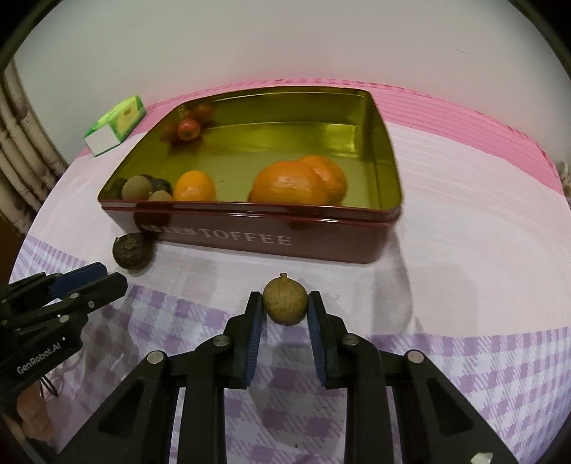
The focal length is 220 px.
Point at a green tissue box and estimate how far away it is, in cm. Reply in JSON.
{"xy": [111, 129], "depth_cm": 28.1}
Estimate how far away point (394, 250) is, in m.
0.135
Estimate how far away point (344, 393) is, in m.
0.097
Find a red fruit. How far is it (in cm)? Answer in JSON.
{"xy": [189, 129], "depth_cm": 22.9}
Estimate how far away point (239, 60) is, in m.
0.307
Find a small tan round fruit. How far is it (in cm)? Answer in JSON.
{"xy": [284, 295], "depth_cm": 11.0}
